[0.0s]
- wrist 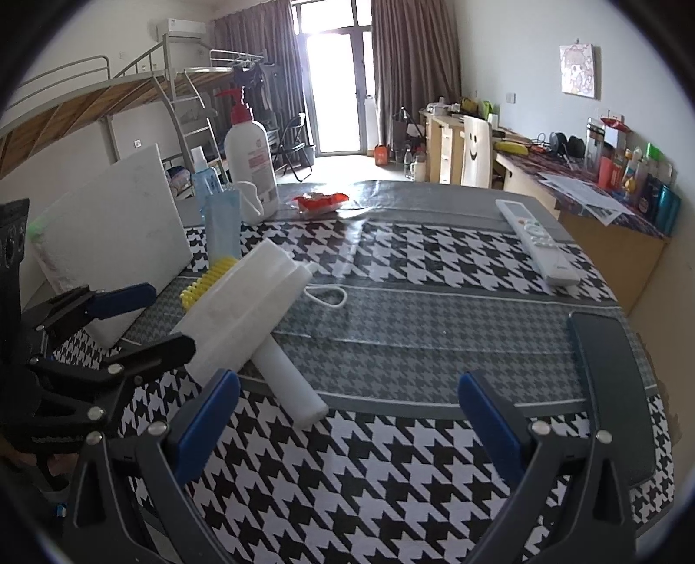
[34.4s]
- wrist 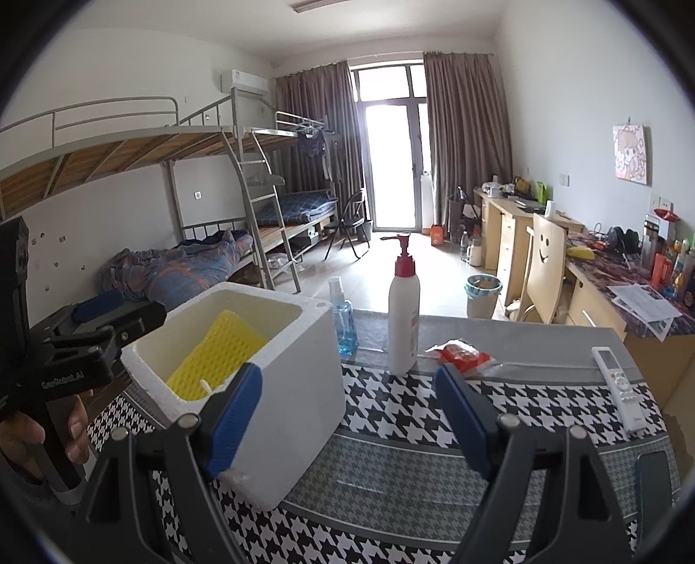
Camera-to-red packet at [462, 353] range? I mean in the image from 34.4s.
358mm
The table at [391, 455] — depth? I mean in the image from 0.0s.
129mm
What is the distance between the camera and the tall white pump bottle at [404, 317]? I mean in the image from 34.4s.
327mm
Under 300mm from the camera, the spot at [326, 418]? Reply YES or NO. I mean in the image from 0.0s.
YES
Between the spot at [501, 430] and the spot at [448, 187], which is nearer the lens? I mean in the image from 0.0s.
The spot at [501, 430]
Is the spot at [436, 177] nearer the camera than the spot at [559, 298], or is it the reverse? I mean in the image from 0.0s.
The spot at [559, 298]
